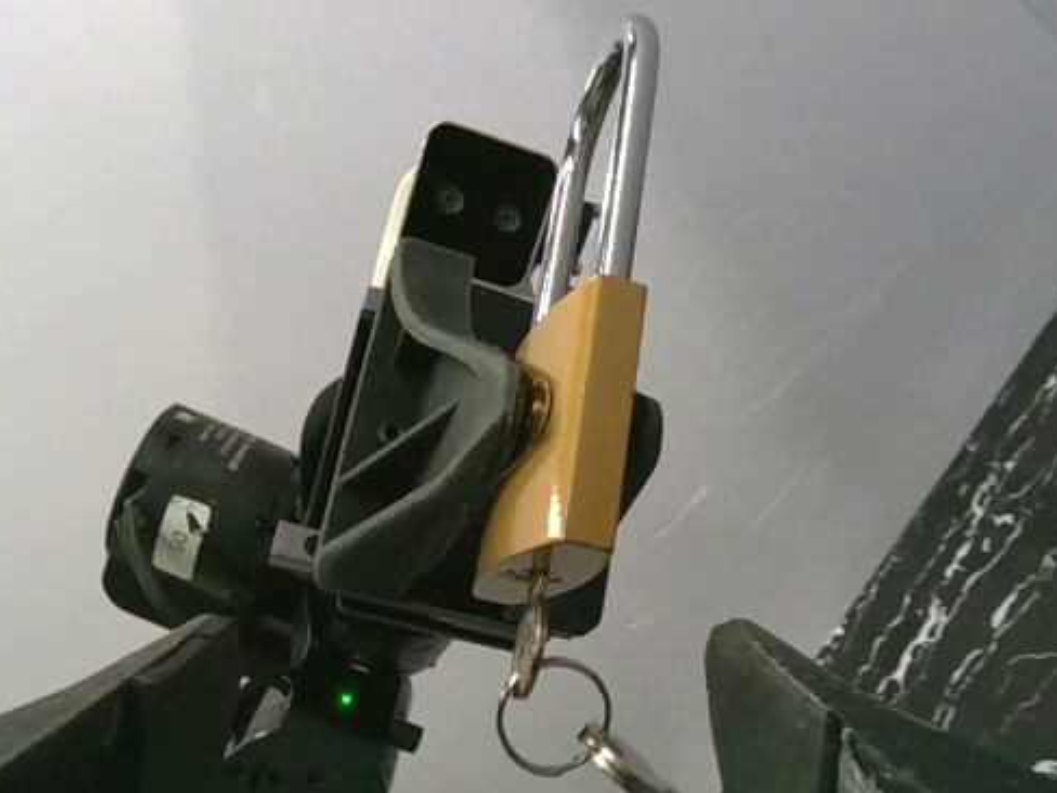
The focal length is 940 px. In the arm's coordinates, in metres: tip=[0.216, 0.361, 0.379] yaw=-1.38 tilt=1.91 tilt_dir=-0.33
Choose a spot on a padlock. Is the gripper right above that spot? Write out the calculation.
Padlock: at (551, 531)
Spot straight below the gripper: below the image
Error right in the image ≈ 0.022 m
Error up in the image ≈ -0.001 m
Image right, in the arm's axes = (cos(yaw), sin(yaw)) = (cos(-1.38), sin(-1.38)) = (0.190, -0.982)
Image up, in the arm's axes = (-sin(yaw), cos(yaw)) = (0.982, 0.190)
Move = error right × image right + error up × image up = 0.022 × (0.190, -0.982) + (-0.001) × (0.982, 0.190) = (0.003, -0.022) m
Target = tip + move = (0.216, 0.361) + (0.003, -0.022) = (0.219, 0.339) m
Length of the move = √(0.003² + (-0.022)²) = 0.022 m
Lined up (within 0.02 m)? 0.022 ≥ 0.02, so no
